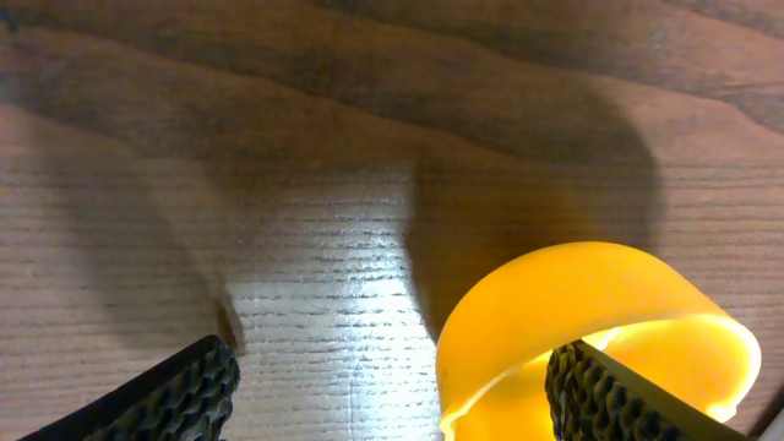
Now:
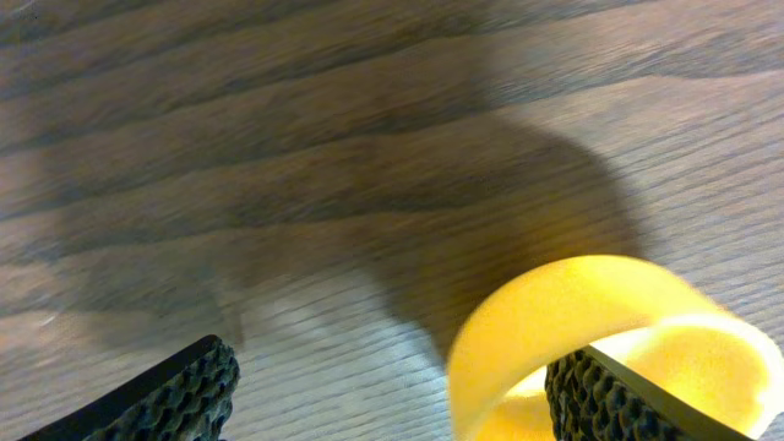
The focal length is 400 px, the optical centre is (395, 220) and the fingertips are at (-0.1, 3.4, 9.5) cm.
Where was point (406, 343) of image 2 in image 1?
[404, 298]
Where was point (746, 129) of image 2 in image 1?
[763, 185]
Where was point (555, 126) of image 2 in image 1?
[636, 116]
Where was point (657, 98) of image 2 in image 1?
[722, 128]
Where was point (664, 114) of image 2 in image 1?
[718, 144]
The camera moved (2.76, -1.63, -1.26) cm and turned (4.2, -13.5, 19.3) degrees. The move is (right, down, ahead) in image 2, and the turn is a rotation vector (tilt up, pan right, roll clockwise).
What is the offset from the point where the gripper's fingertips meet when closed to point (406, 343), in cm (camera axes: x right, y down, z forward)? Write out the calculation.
Same point in image 1: (404, 298)
Lens distortion: small
With the camera's turn undone = (404, 298) rotated by (-4.2, 13.5, -19.3) degrees = (532, 308)
Parallax in x = 532 − 406 = 126 px
Pixels from centre = 532 − 395 = 137 px
Depth = (focal length × move right − pixels from centre × move ahead) / parallax = (400 × 2.76 − 137 × (-1.26)) / 126 = (1104 − (-172.62)) / 126 = 1276.62 / 126 = 10.1 cm
Right of the camera = (x − centre x) × depth / focal length = (406 − 395) × 10.1 / 400 = 0.3 cm
Down from the camera = (y − centre y) × depth / focal length = (343 − 220) × 10.1 / 400 = 3.1 cm
From the fingertips = (right, down, depth) − fingertips = (0.3, 3.1, 10.1) − (-0.1, 3.4, 9.5) = (0.4, -0.3, 0.6) cm
Would the fingertips close on that exact spot? maybe
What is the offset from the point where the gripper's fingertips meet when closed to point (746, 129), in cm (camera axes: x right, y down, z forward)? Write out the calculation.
Same point in image 1: (763, 185)
Lens distortion: small
With the camera's turn undone = (763, 185) rotated by (-4.2, 13.5, -19.3) degrees = (937, 36)
Parallax in x = 937 − 746 = 191 px
Pixels from centre = 937 − 395 = 542 px
Depth = (focal length × move right − pixels from centre × move ahead) / parallax = (400 × 2.76 − 542 × (-1.26)) / 191 = (1104 − (-682.92)) / 191 = 1786.92 / 191 = 9.4 cm
Right of the camera = (x − centre x) × depth / focal length = (746 − 395) × 9.4 / 400 = 8.2 cm
Down from the camera = (y − centre y) × depth / focal length = (129 − 220) × 9.4 / 400 = -2.1 cm
From the fingertips = (right, down, depth) − fingertips = (8.2, -2.1, 9.4) − (-0.1, 3.4, 9.5) = (8.3, -5.5, -0.1) cm
Would the fingertips close on that exact spot? no
